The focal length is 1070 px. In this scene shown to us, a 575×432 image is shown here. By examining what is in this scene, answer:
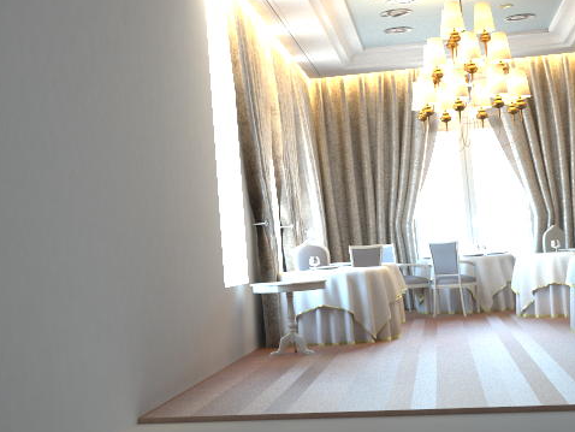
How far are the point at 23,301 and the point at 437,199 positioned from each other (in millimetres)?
20211

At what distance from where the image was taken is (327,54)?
53.9ft

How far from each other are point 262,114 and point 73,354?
7186mm

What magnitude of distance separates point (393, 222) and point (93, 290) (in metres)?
12.0

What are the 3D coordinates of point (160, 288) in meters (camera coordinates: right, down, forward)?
(-1.00, 0.57, 8.38)

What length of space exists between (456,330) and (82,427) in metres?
7.84

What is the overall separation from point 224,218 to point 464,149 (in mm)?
7521

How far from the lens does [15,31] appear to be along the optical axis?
5.67 meters

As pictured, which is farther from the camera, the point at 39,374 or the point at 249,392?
the point at 249,392

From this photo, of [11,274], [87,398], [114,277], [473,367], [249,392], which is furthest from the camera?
[473,367]

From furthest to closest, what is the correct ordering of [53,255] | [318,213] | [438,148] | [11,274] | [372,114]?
[438,148] > [372,114] > [318,213] > [53,255] > [11,274]

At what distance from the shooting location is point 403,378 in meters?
8.97

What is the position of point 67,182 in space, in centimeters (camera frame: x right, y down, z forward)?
(-133, -20, 638)

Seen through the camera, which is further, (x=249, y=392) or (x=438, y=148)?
(x=438, y=148)

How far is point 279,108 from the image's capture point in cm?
1498

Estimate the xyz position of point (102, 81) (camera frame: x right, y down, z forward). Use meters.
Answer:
(-1.27, -0.92, 7.23)

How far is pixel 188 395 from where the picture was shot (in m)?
8.63

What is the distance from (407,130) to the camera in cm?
1839

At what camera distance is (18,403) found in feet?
17.8

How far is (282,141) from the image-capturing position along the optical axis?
47.9 ft

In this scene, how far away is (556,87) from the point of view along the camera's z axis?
18316 mm

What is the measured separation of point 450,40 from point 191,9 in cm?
417

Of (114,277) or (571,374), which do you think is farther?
(571,374)
